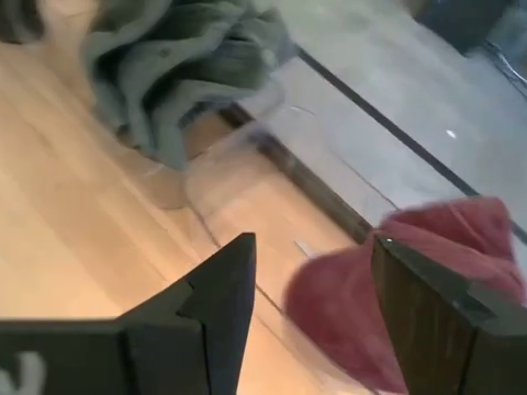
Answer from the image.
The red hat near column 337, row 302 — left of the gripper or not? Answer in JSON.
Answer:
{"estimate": false}
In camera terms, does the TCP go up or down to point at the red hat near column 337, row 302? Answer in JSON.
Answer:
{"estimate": "down"}
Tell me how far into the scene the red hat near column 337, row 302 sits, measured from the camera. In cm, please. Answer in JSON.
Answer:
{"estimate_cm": 30.3}
